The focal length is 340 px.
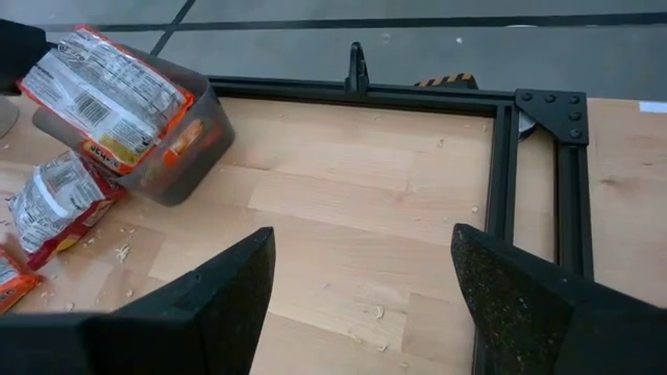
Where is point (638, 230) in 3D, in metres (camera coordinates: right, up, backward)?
(0.247, -0.036, -0.272)

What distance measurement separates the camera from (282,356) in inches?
11.16

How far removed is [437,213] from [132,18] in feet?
8.88

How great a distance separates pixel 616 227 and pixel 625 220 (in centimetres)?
1.0

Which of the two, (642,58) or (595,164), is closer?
(595,164)

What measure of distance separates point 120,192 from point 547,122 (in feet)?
1.51

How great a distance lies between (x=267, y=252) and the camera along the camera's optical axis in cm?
9.5

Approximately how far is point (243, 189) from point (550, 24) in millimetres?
1617

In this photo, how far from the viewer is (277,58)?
5.635 feet

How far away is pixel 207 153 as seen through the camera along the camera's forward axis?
0.39 meters

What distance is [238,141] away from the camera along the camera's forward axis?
0.41m

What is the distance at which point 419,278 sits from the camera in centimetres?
29.2

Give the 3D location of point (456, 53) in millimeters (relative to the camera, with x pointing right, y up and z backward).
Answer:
(535, 571, -1452)

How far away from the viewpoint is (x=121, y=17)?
2.30 meters

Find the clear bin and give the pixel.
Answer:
(199, 147)

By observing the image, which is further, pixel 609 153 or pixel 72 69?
pixel 72 69

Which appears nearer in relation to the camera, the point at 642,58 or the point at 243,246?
the point at 243,246

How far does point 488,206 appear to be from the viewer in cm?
29.8
